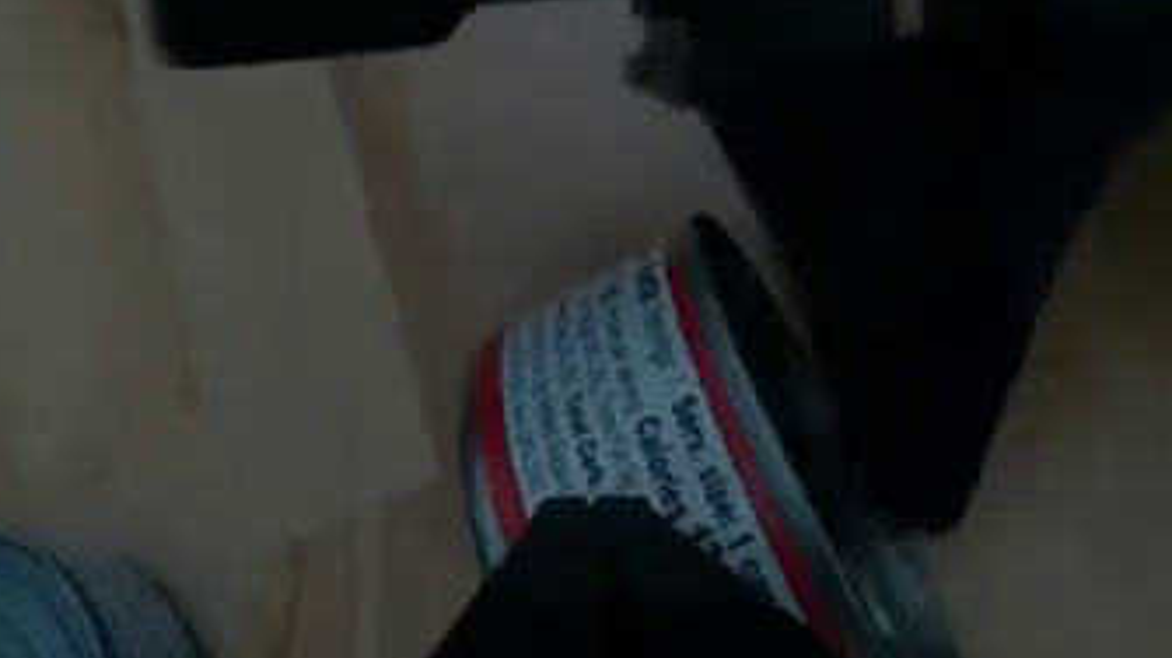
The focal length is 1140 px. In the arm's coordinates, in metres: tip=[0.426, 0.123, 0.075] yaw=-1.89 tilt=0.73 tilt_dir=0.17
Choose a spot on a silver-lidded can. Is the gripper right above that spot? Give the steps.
Silver-lidded can: at (652, 400)
Spot straight below the gripper: (759, 588)
Error right in the picture ≈ 0.005 m, after correcting for the viewing angle (in raw pixels, the point is left of the landing spot)
Error up in the picture ≈ 0.013 m
Picture right, in the arm's axes = (cos(yaw), sin(yaw)) = (cos(-1.89), sin(-1.89)) = (-0.314, -0.949)
Picture up, in the arm's axes = (-sin(yaw), cos(yaw)) = (0.949, -0.314)
Move = error right × picture right + error up × picture up = 0.005 × (-0.314, -0.949) + 0.013 × (0.949, -0.314) = (0.011, -0.009) m
Target = tip + move = (0.426, 0.123) + (0.011, -0.009) = (0.437, 0.114) m
Distance to move = √(0.011² + (-0.009)²) = 0.014 m
Lined up (within 0.02 m)? 0.014 < 0.02, so yes
